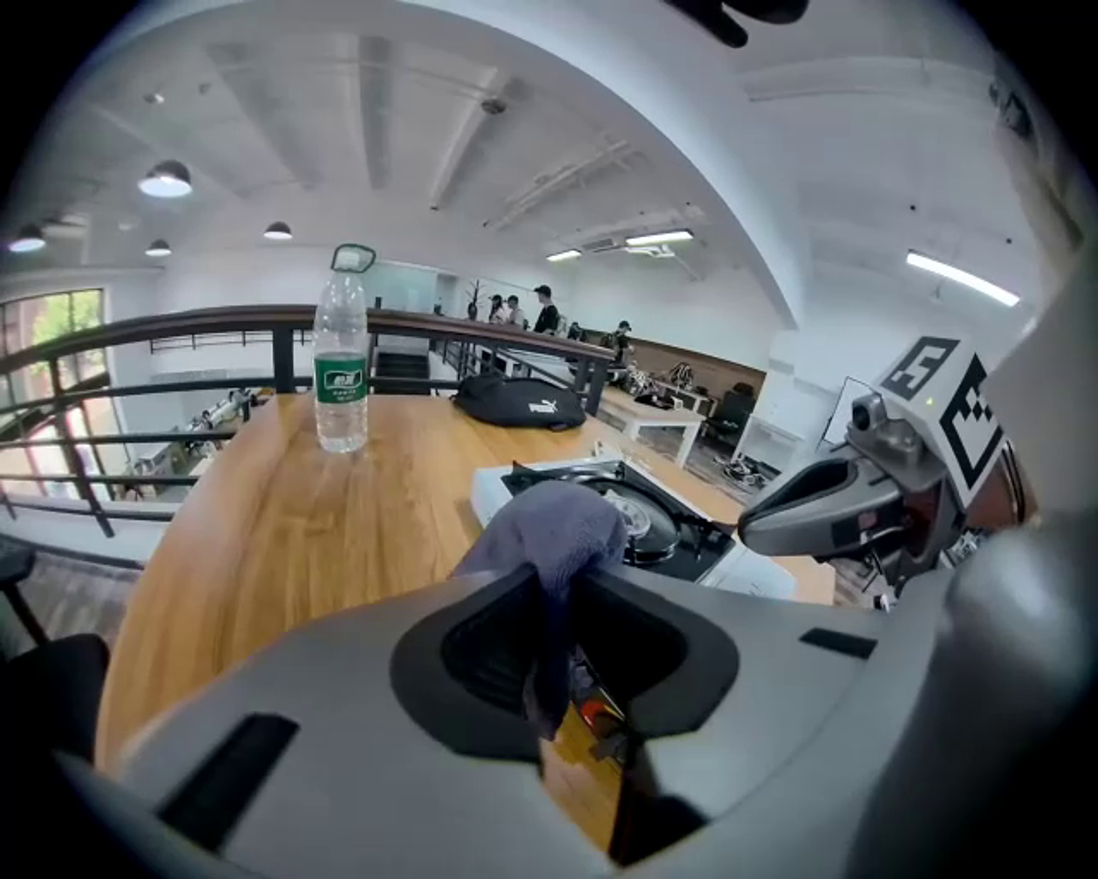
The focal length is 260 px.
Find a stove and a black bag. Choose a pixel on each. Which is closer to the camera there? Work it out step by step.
Stove: at (676, 541), depth ~ 24.3 cm
Black bag: at (501, 400), depth ~ 64.7 cm
Compare the depths: 24.3 < 64.7
Closer: stove
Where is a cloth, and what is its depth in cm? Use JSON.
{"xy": [558, 526], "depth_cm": 9.8}
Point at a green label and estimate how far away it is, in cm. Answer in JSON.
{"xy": [340, 383], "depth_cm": 33.6}
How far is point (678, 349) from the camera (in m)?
4.253
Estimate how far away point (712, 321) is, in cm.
370.4
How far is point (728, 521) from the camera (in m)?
0.458
